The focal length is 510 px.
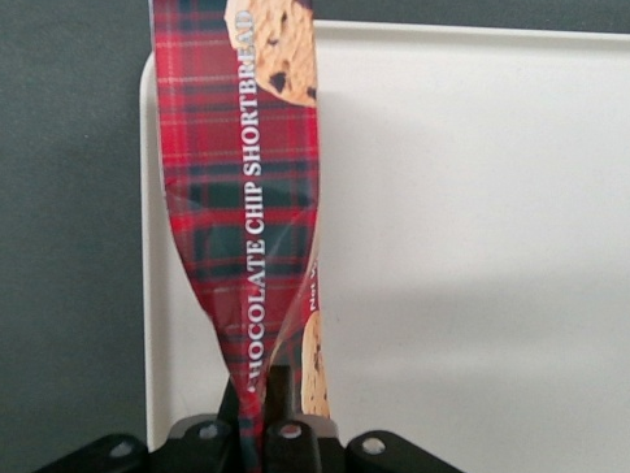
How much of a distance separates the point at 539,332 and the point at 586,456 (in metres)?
0.07

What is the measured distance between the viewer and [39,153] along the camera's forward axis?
8.56 inches

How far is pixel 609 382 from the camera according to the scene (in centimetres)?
27.5

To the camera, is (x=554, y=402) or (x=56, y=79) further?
(x=554, y=402)

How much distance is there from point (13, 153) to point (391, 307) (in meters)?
0.19

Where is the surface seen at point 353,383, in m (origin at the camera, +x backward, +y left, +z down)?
(-0.248, -0.019, 0.072)

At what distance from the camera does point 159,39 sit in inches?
4.31

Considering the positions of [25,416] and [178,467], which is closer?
[178,467]

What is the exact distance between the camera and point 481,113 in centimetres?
25.3

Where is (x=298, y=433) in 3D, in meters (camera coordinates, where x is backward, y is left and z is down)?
(-0.117, 0.004, 0.045)

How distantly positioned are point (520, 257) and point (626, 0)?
0.15 metres

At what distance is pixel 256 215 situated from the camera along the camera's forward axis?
11.3 cm

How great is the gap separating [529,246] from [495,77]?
87mm

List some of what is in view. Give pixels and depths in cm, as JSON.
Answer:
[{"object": "tray", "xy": [499, 270], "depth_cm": 26.0}, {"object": "box", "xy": [246, 192], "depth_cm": 11.2}]

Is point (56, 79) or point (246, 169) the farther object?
point (56, 79)

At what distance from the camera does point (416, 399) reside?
255 mm

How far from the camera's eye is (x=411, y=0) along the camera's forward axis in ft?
0.80

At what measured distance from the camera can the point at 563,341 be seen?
26.9cm
